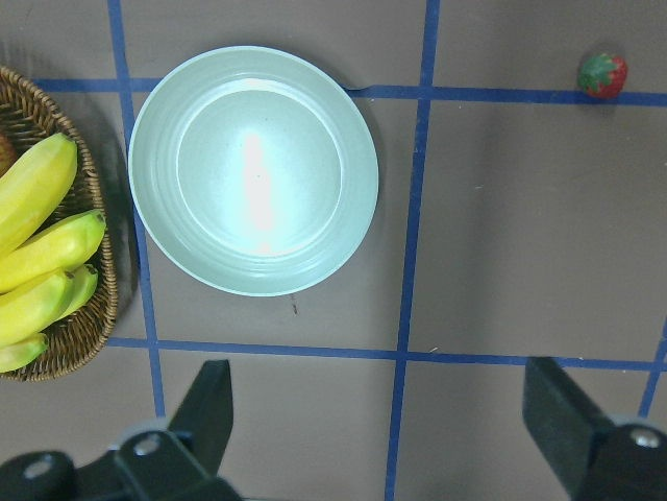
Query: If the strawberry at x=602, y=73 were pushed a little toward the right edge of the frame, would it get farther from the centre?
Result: yes
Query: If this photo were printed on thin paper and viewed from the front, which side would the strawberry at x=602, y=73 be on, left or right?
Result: right
